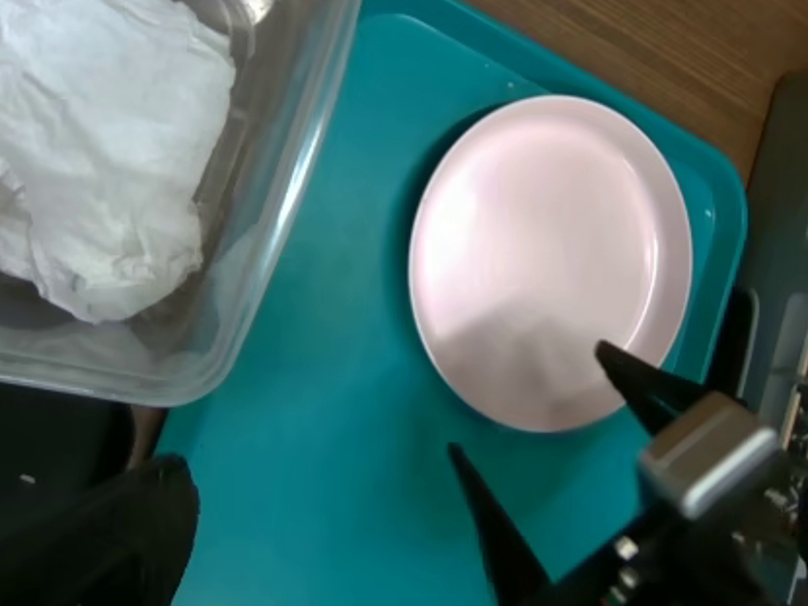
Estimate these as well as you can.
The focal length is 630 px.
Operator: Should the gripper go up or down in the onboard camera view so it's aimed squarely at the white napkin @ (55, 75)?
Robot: up
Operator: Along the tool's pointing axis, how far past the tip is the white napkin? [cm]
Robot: 16.6cm
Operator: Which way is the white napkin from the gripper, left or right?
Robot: left
